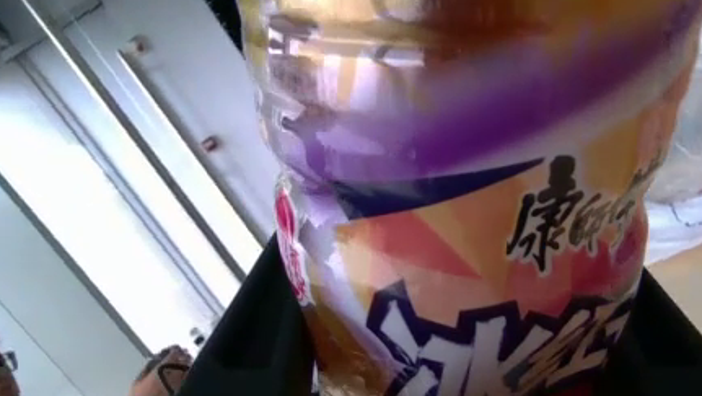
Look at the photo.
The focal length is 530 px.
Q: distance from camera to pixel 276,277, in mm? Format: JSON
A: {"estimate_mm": 99}
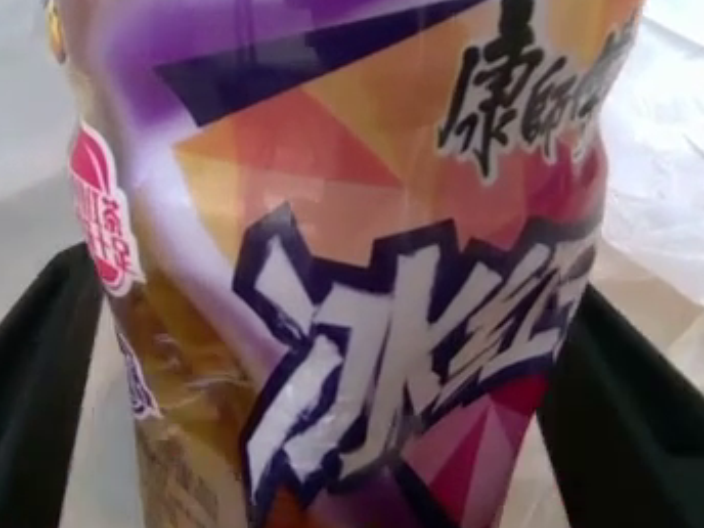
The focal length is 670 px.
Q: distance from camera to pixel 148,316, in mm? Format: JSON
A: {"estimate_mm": 70}
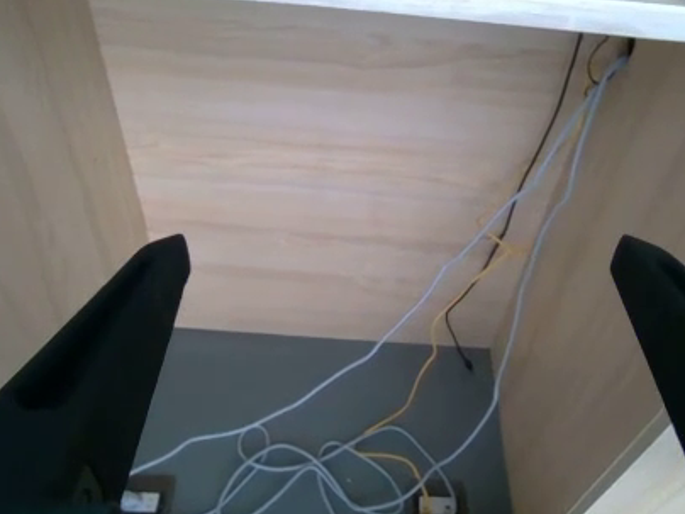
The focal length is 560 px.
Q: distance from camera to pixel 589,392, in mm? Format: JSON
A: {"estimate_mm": 777}
